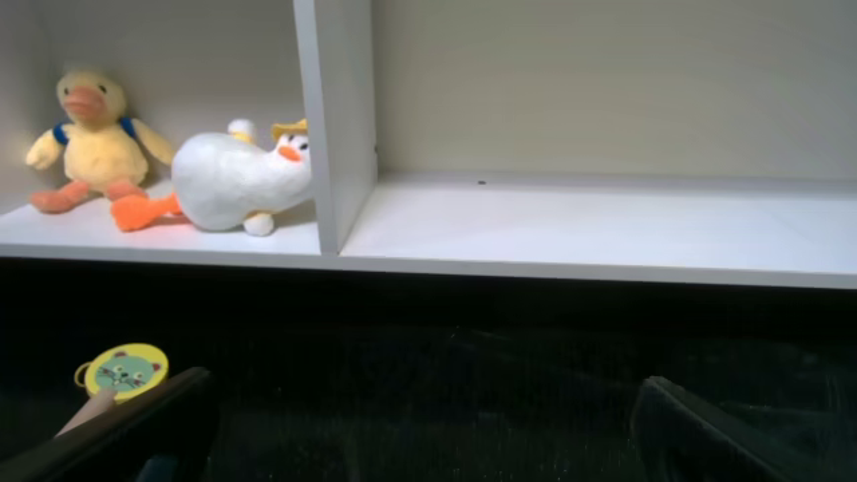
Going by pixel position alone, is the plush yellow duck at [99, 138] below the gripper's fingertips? no
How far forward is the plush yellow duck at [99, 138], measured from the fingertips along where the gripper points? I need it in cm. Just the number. 30.9
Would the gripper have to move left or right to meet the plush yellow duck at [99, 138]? left
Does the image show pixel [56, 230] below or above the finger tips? above
